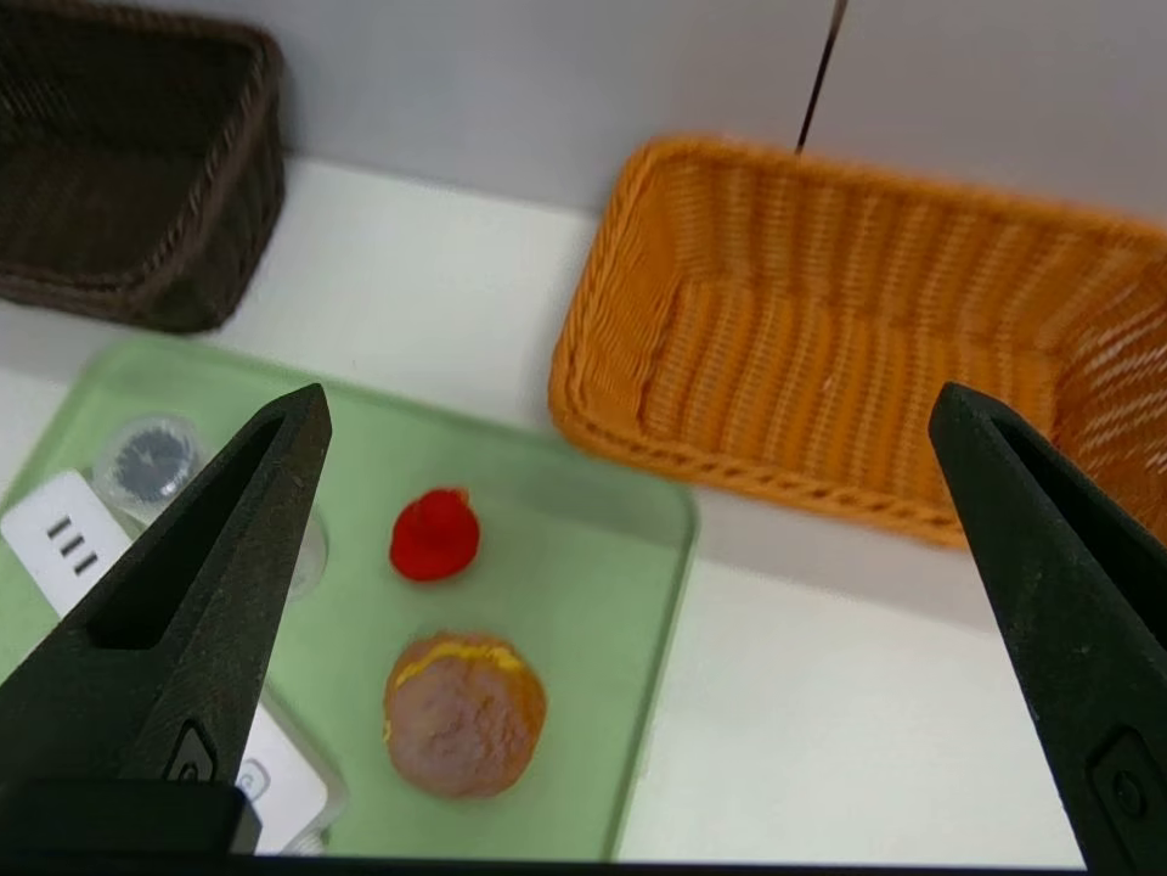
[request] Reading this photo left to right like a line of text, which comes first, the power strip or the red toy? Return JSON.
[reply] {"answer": "the power strip"}
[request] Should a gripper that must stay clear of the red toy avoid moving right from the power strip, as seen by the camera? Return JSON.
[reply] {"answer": "yes"}
